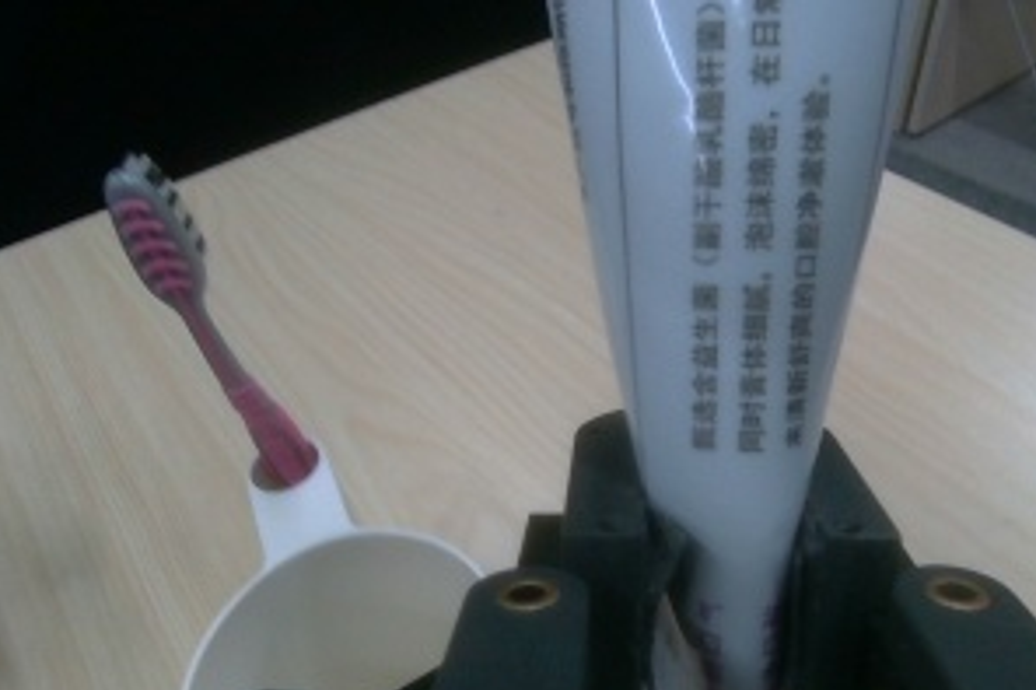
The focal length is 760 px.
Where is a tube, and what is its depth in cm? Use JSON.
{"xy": [733, 96], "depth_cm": 5.7}
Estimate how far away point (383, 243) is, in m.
0.45
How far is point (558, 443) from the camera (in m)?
0.35
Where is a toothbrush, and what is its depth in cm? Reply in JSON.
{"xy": [159, 236], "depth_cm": 15.8}
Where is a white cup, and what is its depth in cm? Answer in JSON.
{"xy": [330, 628], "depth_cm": 20.8}
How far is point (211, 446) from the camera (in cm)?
35.2
